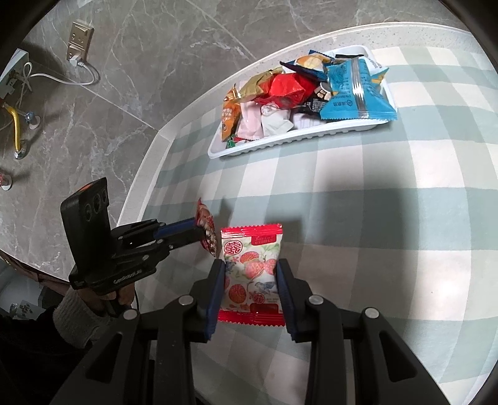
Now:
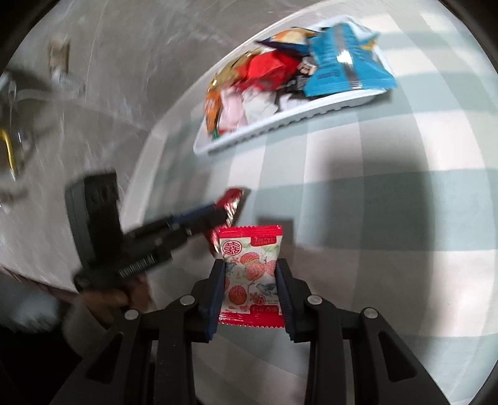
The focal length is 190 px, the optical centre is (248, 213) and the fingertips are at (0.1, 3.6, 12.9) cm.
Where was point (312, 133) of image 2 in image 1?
[322, 150]
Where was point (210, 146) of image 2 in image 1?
[225, 152]
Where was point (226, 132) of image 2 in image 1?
[242, 141]
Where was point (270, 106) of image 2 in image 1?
[287, 122]
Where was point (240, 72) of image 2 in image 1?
[263, 89]
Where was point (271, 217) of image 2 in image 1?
[280, 218]
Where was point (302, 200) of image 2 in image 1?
[310, 205]
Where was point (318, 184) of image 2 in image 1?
[325, 193]
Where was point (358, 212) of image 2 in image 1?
[358, 218]
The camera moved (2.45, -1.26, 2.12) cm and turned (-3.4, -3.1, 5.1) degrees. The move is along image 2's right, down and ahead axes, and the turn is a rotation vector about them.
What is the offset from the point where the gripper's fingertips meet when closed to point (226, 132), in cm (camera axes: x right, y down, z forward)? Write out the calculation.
Match in image 1: (242, 141)
Lens distortion: small
With the camera's turn undone = (242, 141) rotated by (3.4, 3.1, -5.1) degrees = (245, 128)
Disparity in x = 245 - 226 = 19 px
Pixels from centre = 245 - 248 = -3 px
Depth = (focal length * move right - pixels from centre * move ahead) / disparity = (190 * 2.45 - (-3) * 2.12) / 19 = (465.5 - (-6.36)) / 19 = 471.86 / 19 = 24.8 cm
Right of the camera ~ -3.1 cm
Down from the camera ~ -11.4 cm
Offset = (right, down, depth) - fingertips = (-3.1, -11.4, 24.8) - (0.1, 3.6, 12.9) = (-3.2, -15.0, 11.9) cm
Between the fingers? no
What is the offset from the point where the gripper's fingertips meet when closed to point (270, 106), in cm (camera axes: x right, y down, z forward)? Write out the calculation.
Match in image 1: (287, 122)
Lens distortion: large, but it mostly cancels out here
With the camera's turn undone = (287, 122) rotated by (3.4, 3.1, -5.1) degrees = (290, 103)
Disparity in x = 290 - 270 = 20 px
Pixels from centre = 290 - 248 = 42 px
Depth = (focal length * move right - pixels from centre * move ahead) / disparity = (190 * 2.45 - 42 * 2.12) / 20 = (465.5 - 89.04) / 20 = 376.46 / 20 = 18.8 cm
Right of the camera ~ 2.5 cm
Down from the camera ~ -12.1 cm
Offset = (right, down, depth) - fingertips = (2.5, -12.1, 18.8) - (0.1, 3.6, 12.9) = (2.4, -15.7, 5.9) cm
Between the fingers? no
